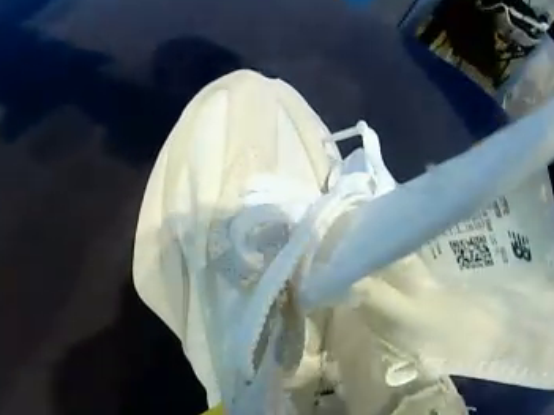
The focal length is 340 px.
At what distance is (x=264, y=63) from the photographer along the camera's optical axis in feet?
1.024

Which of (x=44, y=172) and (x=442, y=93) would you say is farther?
(x=442, y=93)

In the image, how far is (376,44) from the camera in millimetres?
363

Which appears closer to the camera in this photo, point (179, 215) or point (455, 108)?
point (179, 215)

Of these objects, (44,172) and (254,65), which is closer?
(44,172)

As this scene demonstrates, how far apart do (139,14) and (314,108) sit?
22.4cm

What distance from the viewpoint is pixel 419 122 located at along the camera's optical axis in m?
0.332

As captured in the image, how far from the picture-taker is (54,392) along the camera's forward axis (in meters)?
0.179

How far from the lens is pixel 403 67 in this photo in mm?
360

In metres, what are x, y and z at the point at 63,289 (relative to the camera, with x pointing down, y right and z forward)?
(0.055, -0.159, 0.207)

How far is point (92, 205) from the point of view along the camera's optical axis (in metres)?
0.233

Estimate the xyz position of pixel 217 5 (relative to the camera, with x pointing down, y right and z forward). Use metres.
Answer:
(-0.240, -0.061, 0.335)

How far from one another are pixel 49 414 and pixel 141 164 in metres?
0.212

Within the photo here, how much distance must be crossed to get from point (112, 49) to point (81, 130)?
0.103m

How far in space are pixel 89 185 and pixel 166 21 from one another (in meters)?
0.206

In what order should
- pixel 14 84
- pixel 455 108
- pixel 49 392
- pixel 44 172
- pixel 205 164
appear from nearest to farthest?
pixel 205 164 → pixel 49 392 → pixel 44 172 → pixel 14 84 → pixel 455 108

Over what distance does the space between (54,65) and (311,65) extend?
0.265 m

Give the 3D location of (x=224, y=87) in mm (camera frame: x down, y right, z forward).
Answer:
(-50, -20, 130)

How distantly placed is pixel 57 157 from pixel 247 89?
0.673ft

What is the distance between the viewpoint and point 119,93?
271mm

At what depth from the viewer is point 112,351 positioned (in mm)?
201

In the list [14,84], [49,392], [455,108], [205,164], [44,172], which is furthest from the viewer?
[455,108]

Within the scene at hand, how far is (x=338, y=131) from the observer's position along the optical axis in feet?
0.987
